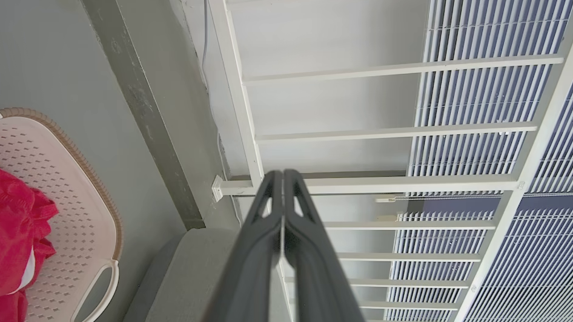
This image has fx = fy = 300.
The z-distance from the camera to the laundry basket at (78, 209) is 445 millimetres.
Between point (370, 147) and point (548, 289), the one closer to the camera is point (370, 147).
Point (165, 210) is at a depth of 836 millimetres.
